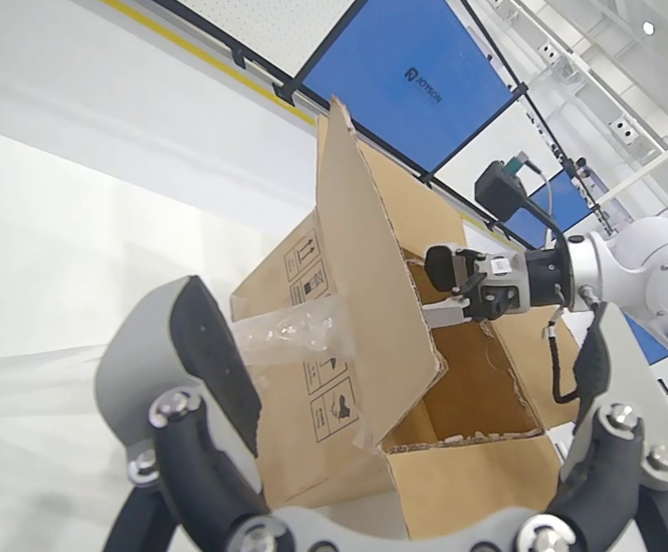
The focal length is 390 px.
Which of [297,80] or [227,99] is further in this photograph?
[297,80]

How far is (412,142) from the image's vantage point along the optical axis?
2.914 m

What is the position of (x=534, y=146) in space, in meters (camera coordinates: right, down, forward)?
(1.736, -1.142, 3.184)

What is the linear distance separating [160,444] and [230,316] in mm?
390

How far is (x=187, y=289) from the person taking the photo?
10.8 cm

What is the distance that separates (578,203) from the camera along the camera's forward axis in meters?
3.835

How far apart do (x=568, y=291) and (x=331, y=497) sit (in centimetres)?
26.8

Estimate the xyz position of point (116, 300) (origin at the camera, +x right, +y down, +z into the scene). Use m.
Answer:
(-0.201, 0.023, 0.394)

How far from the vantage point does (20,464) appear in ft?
0.918

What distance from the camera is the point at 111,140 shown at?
1.420 meters

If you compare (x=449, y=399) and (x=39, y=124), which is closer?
(x=449, y=399)

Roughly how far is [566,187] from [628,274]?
408.9 centimetres

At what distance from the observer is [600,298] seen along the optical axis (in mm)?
315

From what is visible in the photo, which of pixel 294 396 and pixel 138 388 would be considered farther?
pixel 294 396

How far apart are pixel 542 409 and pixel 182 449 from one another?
0.487 meters

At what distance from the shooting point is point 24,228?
381mm

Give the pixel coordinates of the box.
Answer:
(362, 344)

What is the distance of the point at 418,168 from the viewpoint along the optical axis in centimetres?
313.3
